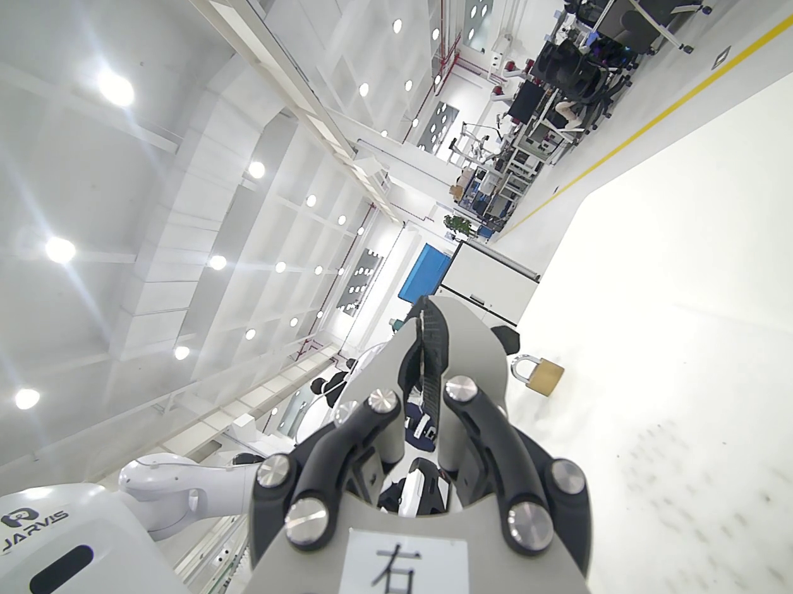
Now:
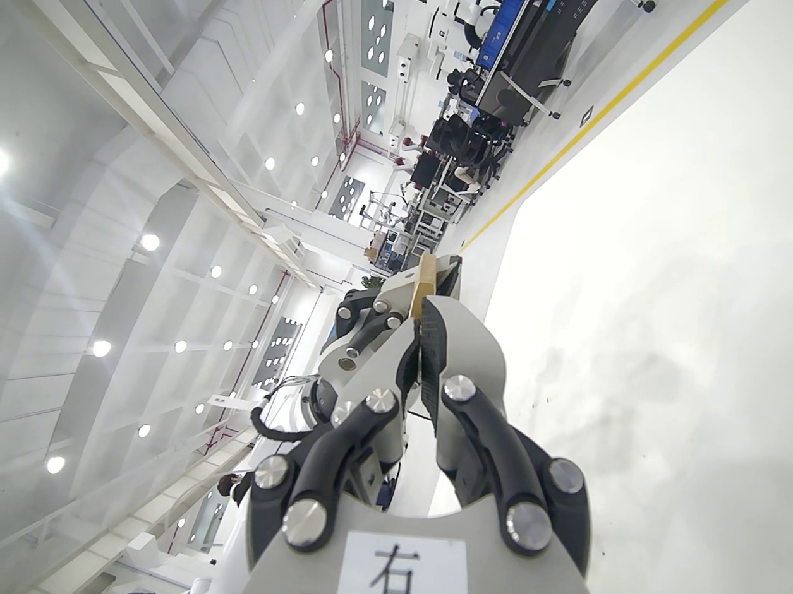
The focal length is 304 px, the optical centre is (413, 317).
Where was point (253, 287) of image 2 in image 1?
[342, 217]
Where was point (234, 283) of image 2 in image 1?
[326, 212]
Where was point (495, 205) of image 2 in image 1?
[601, 149]
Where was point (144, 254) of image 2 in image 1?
[252, 180]
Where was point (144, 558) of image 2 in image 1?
[244, 434]
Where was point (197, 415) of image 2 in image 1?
[291, 327]
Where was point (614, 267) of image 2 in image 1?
[608, 279]
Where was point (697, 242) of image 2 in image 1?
[646, 280]
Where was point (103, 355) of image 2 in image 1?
[220, 269]
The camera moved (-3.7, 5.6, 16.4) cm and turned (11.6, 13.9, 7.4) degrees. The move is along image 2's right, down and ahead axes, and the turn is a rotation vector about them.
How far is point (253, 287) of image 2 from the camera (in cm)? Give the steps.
Same point in image 1: (342, 217)
Lens distortion: small
Without the rotation = (342, 217) rotated by (-11.6, -13.9, -7.4) degrees = (254, 291)
Parallax in y = 291 - 287 = 4 px, too small to triangulate
Depth by eye ≈ 604.2 cm
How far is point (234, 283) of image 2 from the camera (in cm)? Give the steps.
Same point in image 1: (326, 212)
Lens distortion: small
Without the rotation = (326, 212) rotated by (-11.6, -13.9, -7.4) degrees = (235, 287)
Parallax in y = 287 - 283 = 4 px, too small to triangulate
Depth by eye ≈ 545.1 cm
